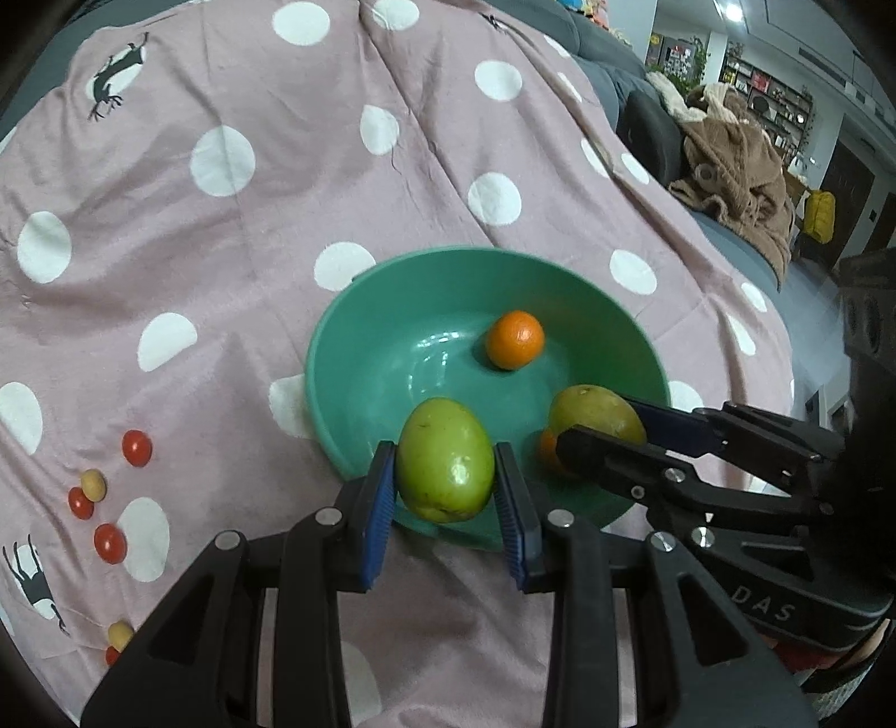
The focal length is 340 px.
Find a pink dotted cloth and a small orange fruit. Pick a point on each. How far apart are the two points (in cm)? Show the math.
Pink dotted cloth: pixel (222, 160), depth ≈ 22.2 cm
Small orange fruit: pixel (514, 342), depth ≈ 24.2 cm
Gap across the image ≈ 30.7 cm
Depth gap = 24.2 - 22.2 = 2.0 cm
Straight-line distance = √(gap across the image² + depth gap²) = √(30.7² + 2.0²) = 30.8 cm
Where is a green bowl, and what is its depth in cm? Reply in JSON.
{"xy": [399, 340], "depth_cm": 25.5}
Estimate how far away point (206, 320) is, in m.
0.269
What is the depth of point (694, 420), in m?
0.116
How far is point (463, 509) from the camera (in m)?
0.097
